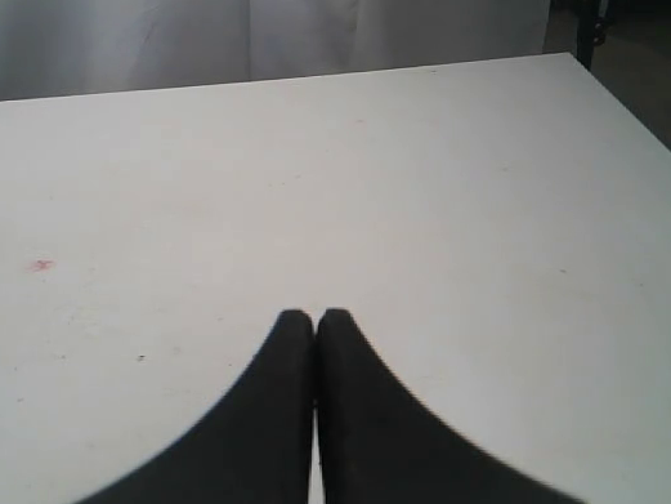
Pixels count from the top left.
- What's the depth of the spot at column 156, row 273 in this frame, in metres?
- roughly 0.413 metres
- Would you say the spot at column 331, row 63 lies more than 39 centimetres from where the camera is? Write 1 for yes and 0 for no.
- 1
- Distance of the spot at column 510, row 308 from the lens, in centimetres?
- roughly 38.0 centimetres
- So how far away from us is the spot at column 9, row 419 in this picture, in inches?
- roughly 12.9 inches
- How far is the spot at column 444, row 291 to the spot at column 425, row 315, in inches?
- roughly 0.9 inches
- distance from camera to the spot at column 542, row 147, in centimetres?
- roughly 51.7 centimetres
